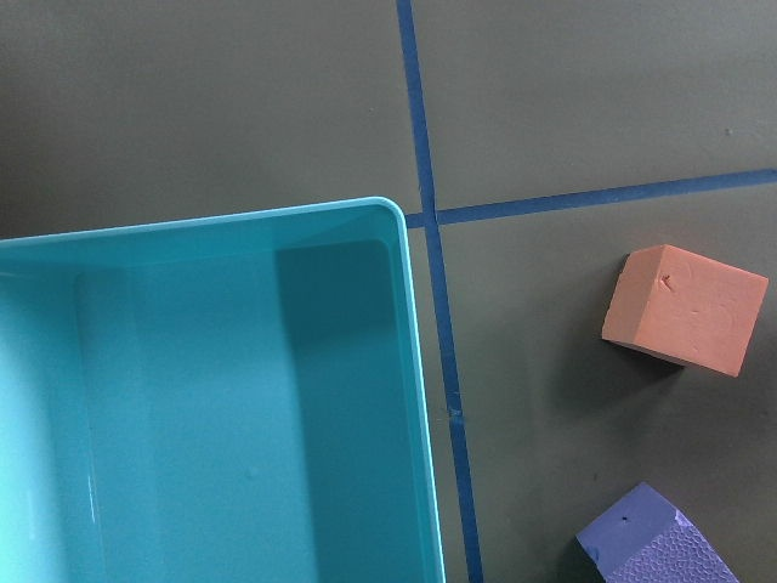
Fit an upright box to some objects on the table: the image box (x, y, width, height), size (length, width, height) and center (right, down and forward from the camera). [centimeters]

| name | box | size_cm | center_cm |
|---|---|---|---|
| orange foam block | [602, 245, 167, 132] | [6.7, 6.2, 5.9] | [17.9, 1.2, 35.4] |

